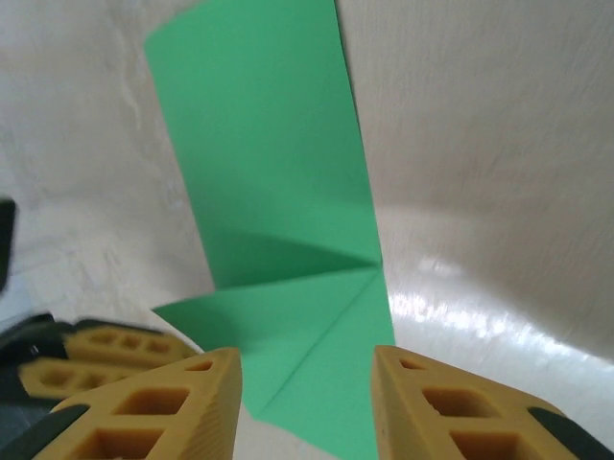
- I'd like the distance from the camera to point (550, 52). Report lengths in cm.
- I'd say 7.9 centimeters.
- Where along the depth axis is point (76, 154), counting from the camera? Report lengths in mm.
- 275 millimeters, roughly.
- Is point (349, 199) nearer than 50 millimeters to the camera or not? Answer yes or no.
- No.
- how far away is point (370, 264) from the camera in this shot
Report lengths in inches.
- Approximately 5.0 inches.
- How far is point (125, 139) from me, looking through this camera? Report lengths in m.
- 0.217 meters from the camera.
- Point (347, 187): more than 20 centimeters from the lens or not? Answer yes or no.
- No.
